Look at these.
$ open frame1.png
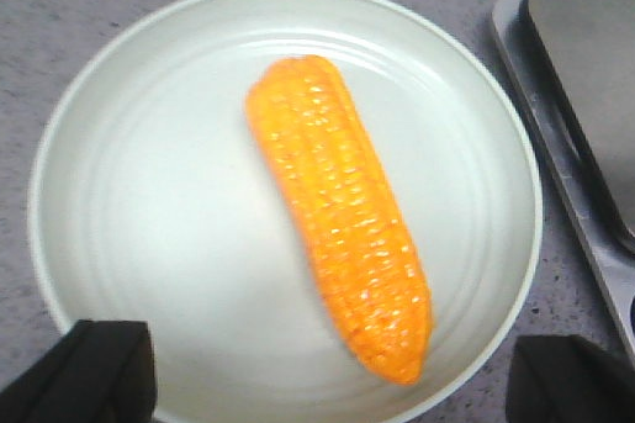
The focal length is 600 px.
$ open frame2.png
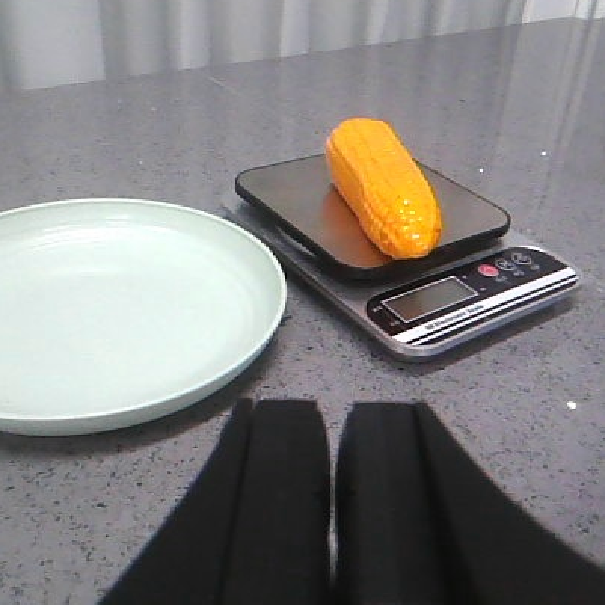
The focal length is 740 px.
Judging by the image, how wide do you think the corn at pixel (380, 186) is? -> 2 inches
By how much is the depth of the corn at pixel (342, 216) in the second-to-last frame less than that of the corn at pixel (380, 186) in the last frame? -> 8 inches
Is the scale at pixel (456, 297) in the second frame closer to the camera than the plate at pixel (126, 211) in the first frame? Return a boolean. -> false
